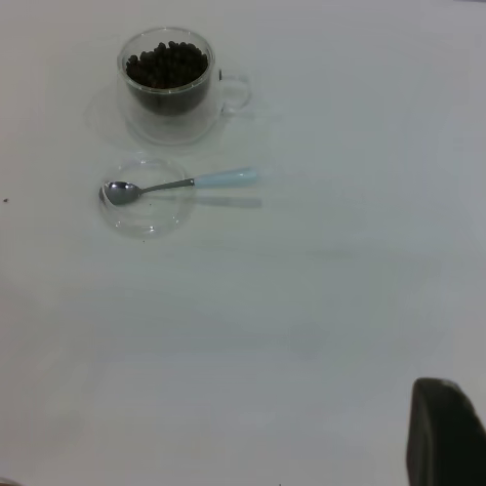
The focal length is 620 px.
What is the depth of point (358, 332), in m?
0.514
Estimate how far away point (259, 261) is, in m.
0.548
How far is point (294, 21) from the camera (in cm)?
71.2
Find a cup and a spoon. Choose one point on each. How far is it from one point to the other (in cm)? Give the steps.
Cup: at (170, 117), depth ~ 60.2 cm
Spoon: at (120, 192), depth ~ 58.1 cm
Offset in the image plane ~ 8.6 cm
Depth offset = 60.2 - 58.1 = 2.1 cm
Straight-line distance = sqrt(offset in the image plane**2 + depth offset**2) = sqrt(8.6**2 + 2.1**2) = 8.9 cm
